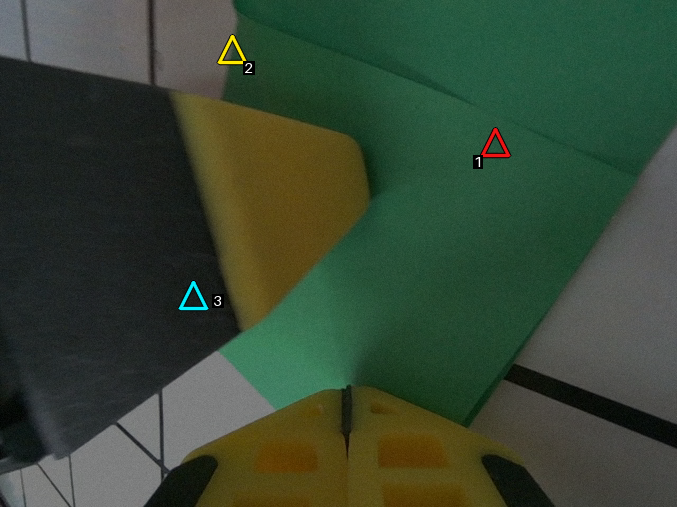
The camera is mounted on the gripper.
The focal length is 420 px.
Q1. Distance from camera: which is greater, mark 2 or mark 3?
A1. mark 2

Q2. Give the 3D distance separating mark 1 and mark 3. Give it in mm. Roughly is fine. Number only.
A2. 57

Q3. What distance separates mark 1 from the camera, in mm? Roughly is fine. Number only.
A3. 73

